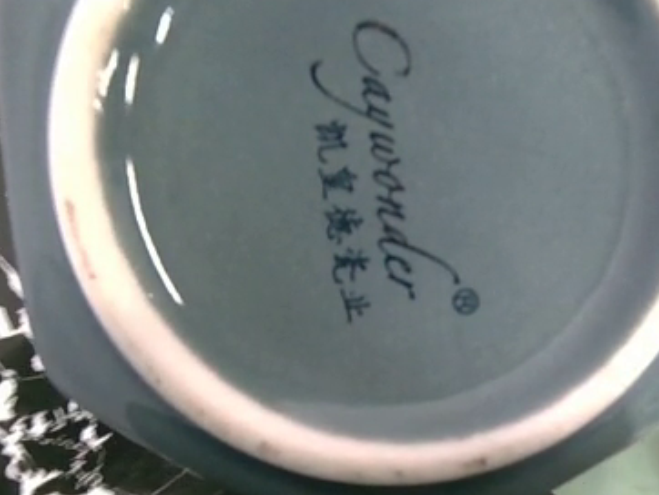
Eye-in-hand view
> how far away is the spot at pixel (628, 141) from the spot at pixel (217, 102)
I need it in centimeters. Leave out the unit.
4.0
> I'm checking: the spot at pixel (297, 212) further than 3.3 cm from the camera?
yep
> Give me the range from the camera to the spot at pixel (485, 457). I need it in centimeters. Leave out the unit.
6.5
> Estimate the distance from the camera to the spot at pixel (628, 141). I need it in centimeters. Leave out the unit.
6.7
> how far away is the spot at pixel (627, 170) from the spot at pixel (219, 235)
I need it in centimeters. Leave out the unit.
4.0
> Depth of the spot at pixel (627, 170) from the viewer (centimeters)? Leave out the unit.
6.7
